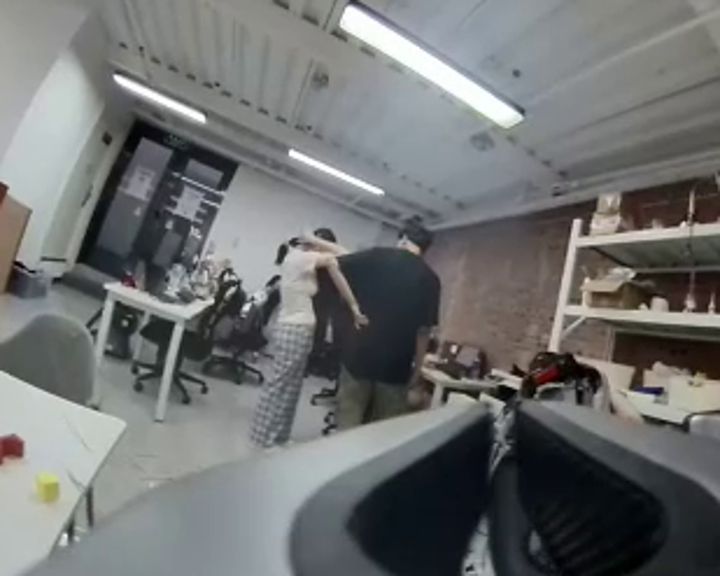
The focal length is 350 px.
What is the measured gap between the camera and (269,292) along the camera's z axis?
414.0 centimetres

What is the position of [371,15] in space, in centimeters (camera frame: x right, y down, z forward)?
(-4.5, -136.9, 153.2)

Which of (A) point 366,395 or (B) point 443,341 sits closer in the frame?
(A) point 366,395

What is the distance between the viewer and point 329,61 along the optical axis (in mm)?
2345

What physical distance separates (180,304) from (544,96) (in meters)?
3.008

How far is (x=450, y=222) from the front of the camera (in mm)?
4815

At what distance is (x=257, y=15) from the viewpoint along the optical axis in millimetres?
2169

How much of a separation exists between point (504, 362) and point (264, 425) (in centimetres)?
209.2

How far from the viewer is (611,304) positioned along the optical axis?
1470 mm

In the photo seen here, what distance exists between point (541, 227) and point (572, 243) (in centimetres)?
139.1

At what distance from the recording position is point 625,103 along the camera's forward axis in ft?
5.454

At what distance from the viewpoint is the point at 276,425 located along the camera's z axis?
101.84 inches

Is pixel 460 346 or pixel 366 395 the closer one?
pixel 366 395

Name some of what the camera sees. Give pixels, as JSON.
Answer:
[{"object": "yellow block", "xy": [47, 490]}, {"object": "red block", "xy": [5, 448]}]

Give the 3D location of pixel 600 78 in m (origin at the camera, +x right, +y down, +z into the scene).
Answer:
(1.405, -1.321, 1.577)

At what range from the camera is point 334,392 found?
164.52 inches

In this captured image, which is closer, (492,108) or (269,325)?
(492,108)

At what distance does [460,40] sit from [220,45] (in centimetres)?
237.3
